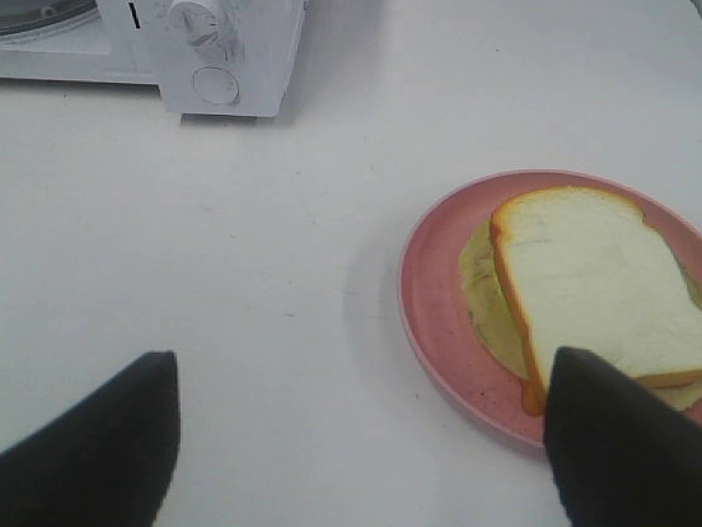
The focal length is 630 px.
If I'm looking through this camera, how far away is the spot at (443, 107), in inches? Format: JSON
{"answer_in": 21.4}

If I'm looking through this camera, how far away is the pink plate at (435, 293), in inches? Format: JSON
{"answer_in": 16.5}

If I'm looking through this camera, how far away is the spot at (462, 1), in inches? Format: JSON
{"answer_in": 25.4}

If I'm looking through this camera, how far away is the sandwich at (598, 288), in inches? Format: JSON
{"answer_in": 14.4}

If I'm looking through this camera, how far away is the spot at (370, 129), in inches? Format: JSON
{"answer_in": 20.8}

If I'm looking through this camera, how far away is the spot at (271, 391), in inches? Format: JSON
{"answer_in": 15.2}

